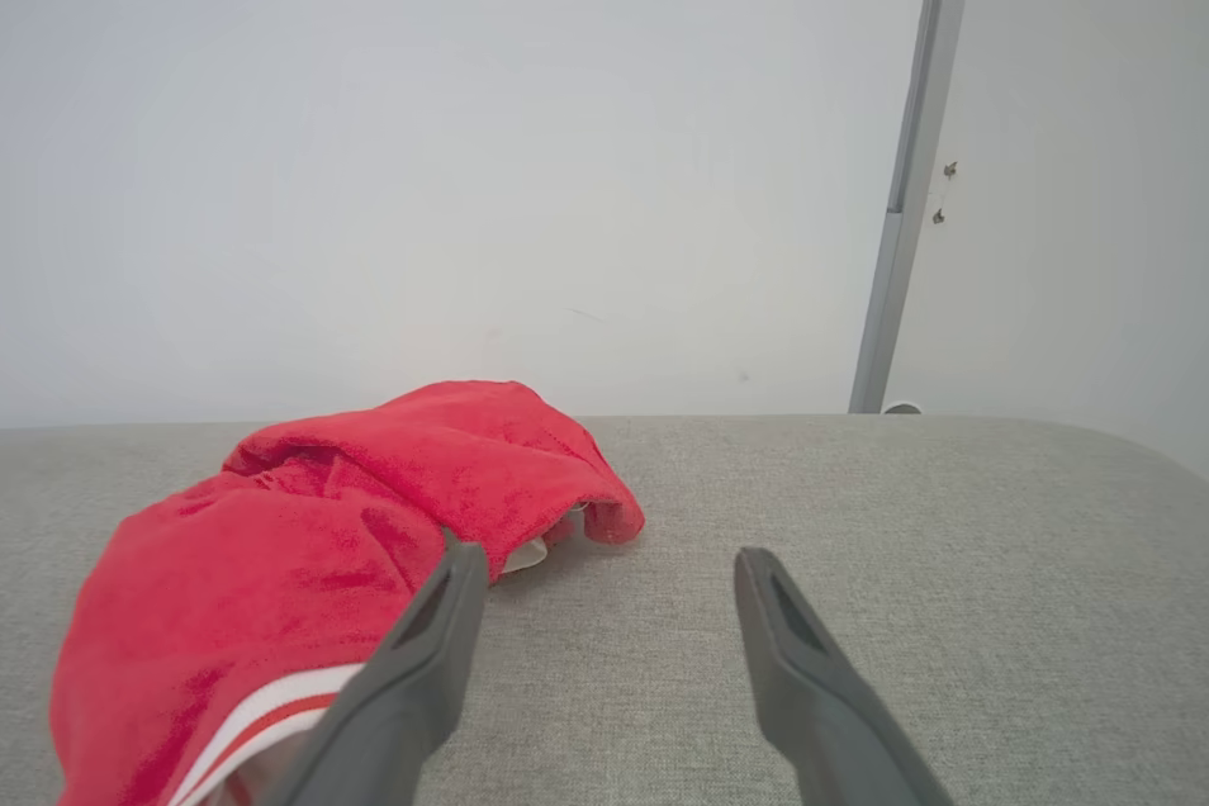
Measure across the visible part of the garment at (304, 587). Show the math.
Actual size ≈ 20.0 cm
Opposite edges: (65, 779), (540, 399)
Size in the image = √((540 − 65)² + (779 − 399)²) = 608 px
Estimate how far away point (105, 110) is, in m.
0.442
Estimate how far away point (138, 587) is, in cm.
16.8
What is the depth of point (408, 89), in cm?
43.9
